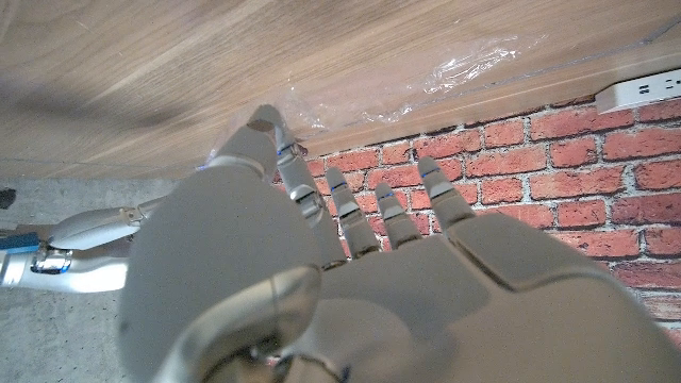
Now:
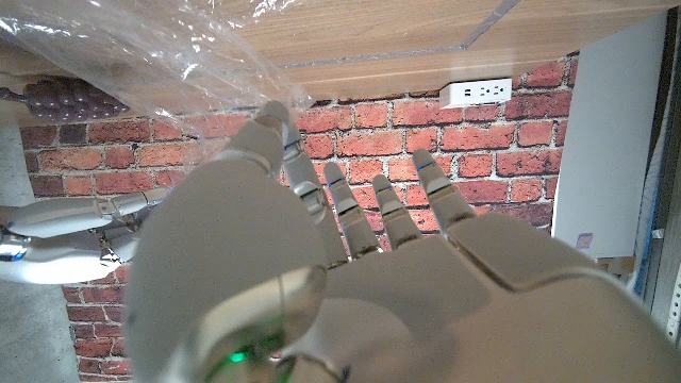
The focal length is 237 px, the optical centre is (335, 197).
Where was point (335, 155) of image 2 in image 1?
[464, 177]
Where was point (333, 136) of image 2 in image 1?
[461, 159]
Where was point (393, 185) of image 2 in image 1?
[537, 203]
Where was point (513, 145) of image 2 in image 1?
out of view
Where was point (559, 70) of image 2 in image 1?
out of view
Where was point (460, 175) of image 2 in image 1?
[639, 187]
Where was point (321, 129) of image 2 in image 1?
[448, 153]
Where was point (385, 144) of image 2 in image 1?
[523, 160]
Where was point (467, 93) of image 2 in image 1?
[644, 89]
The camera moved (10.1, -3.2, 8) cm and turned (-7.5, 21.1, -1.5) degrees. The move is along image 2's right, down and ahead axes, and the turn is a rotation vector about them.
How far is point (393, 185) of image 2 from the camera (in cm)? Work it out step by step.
In image 1: (537, 203)
Lens distortion: small
Without the rotation = (537, 203) rotated by (7.5, -21.1, 1.5) degrees = (419, 177)
Parallax in x = 419 − 393 = 26 px
Pixels from centre = 419 − 335 = 84 px
Depth = (focal length × move right − pixels from centre × move ahead) / parallax = (237 × 10.1 − 84 × 8) / 26 = (2393.7 − 672) / 26 = 1721.7 / 26 = 66.2 cm
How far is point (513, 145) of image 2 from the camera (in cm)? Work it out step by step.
In image 1: out of view, so can't triangulate
Depth ≈ 63.5 cm
